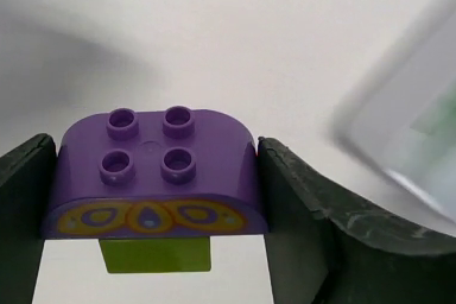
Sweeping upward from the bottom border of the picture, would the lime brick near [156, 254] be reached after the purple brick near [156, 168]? No
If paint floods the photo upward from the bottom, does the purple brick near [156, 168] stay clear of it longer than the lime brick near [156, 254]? Yes
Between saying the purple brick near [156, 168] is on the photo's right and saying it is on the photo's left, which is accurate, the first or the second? The second
